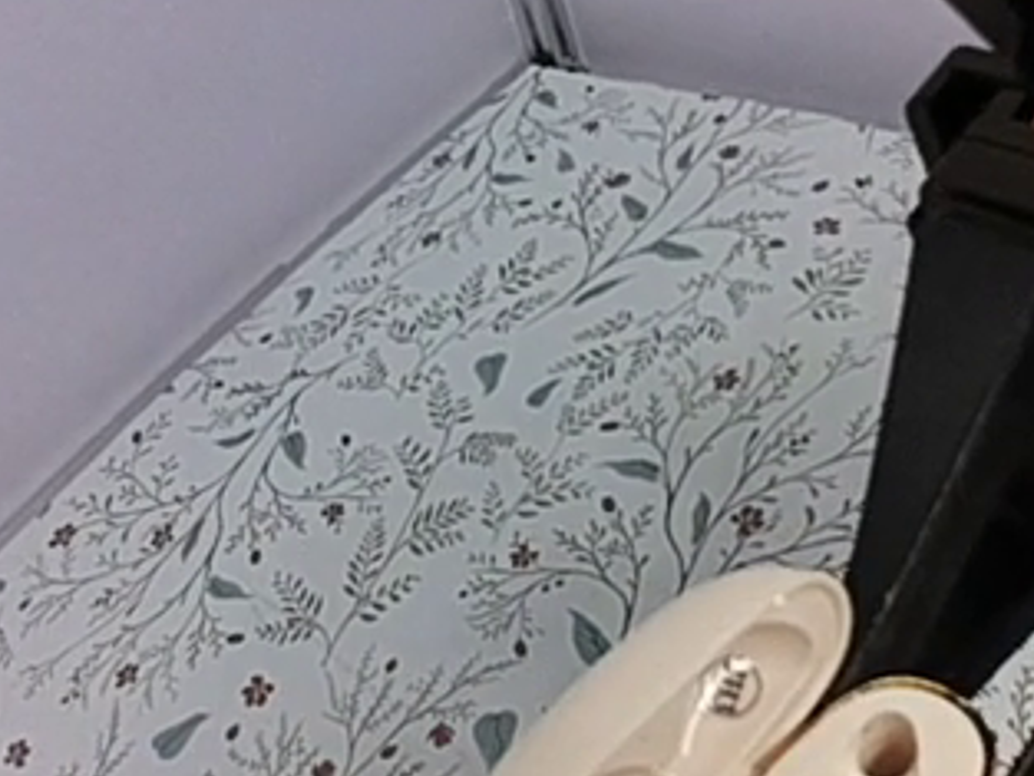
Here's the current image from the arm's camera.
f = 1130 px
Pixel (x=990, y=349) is 31.3 cm above the table.
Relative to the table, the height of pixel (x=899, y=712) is 29.6 cm.
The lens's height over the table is 40.9 cm.
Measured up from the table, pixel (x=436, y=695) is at 0.0 cm.
